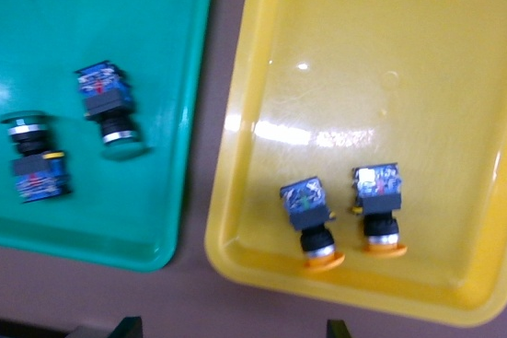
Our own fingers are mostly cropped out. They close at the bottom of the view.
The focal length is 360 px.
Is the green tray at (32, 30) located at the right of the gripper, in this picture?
Nope.
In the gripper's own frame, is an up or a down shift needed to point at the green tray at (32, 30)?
Up.
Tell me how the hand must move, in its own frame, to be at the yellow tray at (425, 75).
Right 156 mm, up 152 mm and forward 161 mm.
